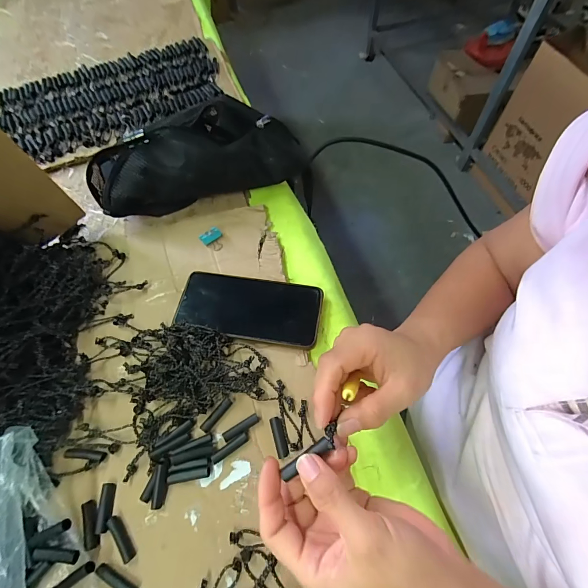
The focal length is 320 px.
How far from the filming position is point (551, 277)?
22.0 centimetres

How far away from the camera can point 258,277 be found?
1.290 ft

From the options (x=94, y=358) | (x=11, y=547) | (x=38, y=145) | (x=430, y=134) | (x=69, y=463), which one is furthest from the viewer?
(x=430, y=134)

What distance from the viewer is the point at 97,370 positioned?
1.140 feet

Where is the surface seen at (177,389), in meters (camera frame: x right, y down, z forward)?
(-0.117, 0.096, 0.323)

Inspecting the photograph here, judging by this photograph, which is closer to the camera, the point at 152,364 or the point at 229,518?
the point at 229,518

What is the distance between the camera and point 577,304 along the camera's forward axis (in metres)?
0.206

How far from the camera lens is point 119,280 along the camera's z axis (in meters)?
0.402

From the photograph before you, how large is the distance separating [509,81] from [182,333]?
161.5cm

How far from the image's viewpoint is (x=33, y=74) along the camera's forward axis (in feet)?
2.083

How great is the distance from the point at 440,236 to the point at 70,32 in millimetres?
1347

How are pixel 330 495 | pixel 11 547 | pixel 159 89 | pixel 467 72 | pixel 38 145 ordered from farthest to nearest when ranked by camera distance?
pixel 467 72 → pixel 159 89 → pixel 38 145 → pixel 11 547 → pixel 330 495

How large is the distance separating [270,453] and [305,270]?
0.213 m

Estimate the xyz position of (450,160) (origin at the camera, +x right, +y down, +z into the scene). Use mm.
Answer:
(768, -655, 1576)

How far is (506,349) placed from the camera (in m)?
0.238

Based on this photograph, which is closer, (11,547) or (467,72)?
(11,547)

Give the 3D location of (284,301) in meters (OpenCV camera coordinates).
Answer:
(-0.011, 0.008, 0.370)

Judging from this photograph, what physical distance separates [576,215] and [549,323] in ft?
0.262

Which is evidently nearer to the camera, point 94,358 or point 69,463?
point 69,463

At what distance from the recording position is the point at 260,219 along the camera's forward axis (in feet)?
1.426

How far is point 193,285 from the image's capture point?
37.9cm

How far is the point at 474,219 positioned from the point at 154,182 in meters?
1.453

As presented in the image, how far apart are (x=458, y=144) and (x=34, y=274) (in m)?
1.811
